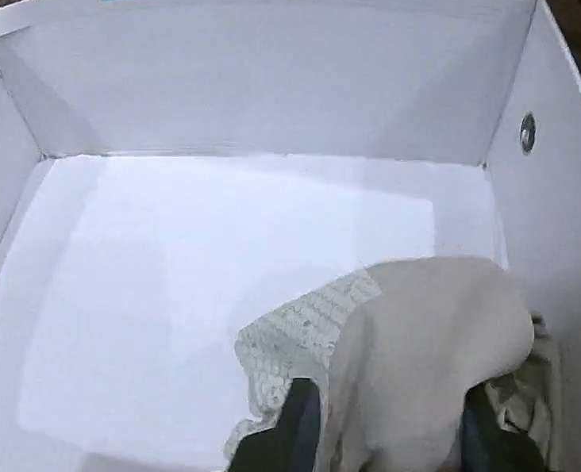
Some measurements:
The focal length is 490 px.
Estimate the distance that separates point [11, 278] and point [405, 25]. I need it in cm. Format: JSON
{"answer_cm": 24.6}

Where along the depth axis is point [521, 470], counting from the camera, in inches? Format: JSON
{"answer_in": 3.0}

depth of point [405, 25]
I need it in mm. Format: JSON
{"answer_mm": 203}

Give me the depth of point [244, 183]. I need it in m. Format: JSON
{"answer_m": 0.273}

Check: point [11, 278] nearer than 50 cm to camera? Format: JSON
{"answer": true}

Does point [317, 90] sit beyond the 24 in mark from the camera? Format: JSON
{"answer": false}

